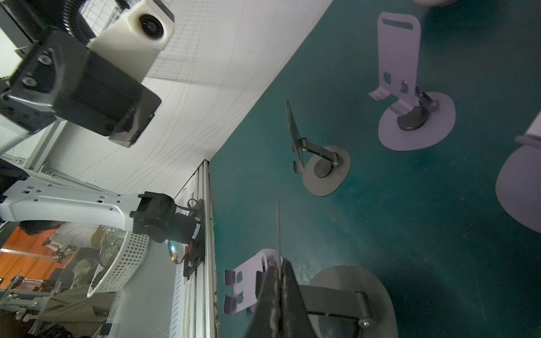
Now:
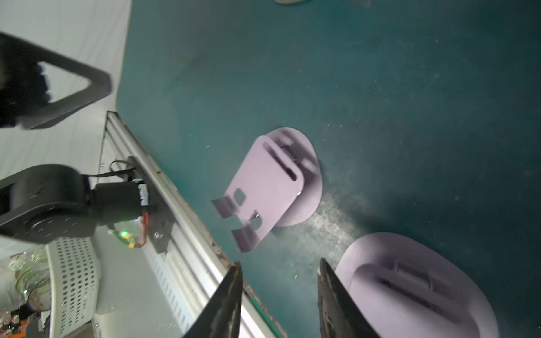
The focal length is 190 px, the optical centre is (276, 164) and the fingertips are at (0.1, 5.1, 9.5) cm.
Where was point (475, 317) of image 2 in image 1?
out of view
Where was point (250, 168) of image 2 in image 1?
[251, 265]
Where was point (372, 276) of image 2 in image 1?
out of view
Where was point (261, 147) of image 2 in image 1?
[260, 258]
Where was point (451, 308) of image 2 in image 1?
out of view
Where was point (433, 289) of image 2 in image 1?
out of view
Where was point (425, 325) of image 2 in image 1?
out of view
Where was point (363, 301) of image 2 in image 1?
out of view
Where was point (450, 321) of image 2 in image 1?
out of view
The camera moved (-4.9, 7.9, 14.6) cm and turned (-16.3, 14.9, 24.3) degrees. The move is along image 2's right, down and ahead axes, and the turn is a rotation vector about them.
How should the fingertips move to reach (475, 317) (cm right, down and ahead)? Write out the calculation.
Match in image 1: out of view, so can't triangulate
Depth ≈ 9.2 cm
Right of the camera ≈ 9.6 cm
Down from the camera ≈ 6.9 cm
Offset = (right, down, depth) - fingertips = (9.6, 6.9, 9.2) - (0.1, 5.1, 9.5) = (9.5, 1.8, -0.3) cm
If I closed now, would that point be between the fingertips? no
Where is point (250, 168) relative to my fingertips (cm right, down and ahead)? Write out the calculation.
Match in image 1: (251, 265)
Lens distortion: small, but non-square pixels can throw off triangulation
Depth ≈ 17.4 cm
Right of the camera = (x - centre x) * depth / focal length = (250 - 276) * 17.4 / 190 = -2.4 cm
Down from the camera = (y - centre y) * depth / focal length = (168 - 164) * 17.4 / 190 = 0.4 cm
Offset = (right, down, depth) - fingertips = (-2.4, 0.4, 17.4) - (0.1, 5.1, 9.5) = (-2.5, -4.7, 7.9) cm
If I closed now, would that point be between the fingertips? no
